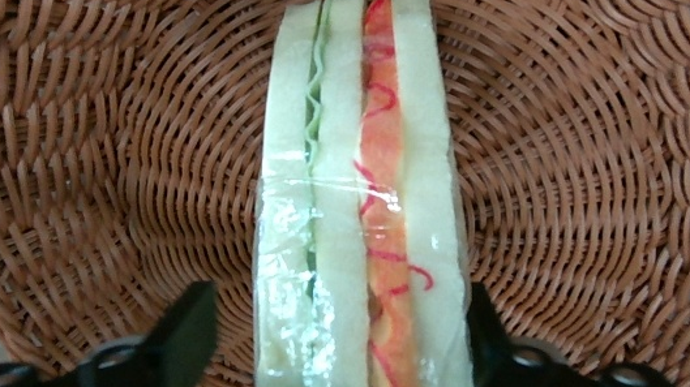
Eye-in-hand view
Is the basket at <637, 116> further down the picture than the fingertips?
no
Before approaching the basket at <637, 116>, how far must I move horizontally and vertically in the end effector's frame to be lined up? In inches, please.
4.1 inches right; 2.2 inches up
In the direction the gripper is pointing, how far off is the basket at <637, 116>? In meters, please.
0.025 meters
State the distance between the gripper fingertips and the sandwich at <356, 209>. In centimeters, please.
5.2 centimeters
